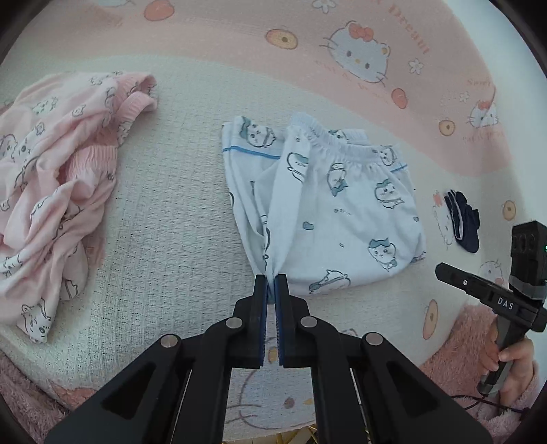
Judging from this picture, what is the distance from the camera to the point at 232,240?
15.6cm

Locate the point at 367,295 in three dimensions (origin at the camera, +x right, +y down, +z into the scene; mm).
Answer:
(98, 69, 187)

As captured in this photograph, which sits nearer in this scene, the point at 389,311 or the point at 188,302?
the point at 188,302

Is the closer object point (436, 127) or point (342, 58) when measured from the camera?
point (342, 58)

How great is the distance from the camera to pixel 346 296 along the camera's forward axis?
0.582ft

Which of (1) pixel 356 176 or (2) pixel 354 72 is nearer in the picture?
(1) pixel 356 176

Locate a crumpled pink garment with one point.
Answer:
[52, 192]

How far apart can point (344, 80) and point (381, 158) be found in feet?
0.877

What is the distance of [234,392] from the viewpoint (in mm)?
114

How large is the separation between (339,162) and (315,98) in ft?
0.529

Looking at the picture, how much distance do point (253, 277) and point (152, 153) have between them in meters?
0.133

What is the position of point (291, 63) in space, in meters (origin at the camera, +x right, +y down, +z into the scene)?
(0.038, -0.287, 0.290)

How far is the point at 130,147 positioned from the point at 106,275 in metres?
0.110

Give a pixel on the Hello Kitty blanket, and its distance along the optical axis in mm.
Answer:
[171, 239], 139 mm

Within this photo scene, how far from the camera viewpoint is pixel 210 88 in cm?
20.3

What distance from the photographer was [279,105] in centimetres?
23.2

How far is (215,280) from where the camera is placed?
0.464 ft

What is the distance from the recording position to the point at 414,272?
0.230 metres

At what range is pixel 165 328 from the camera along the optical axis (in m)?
0.116
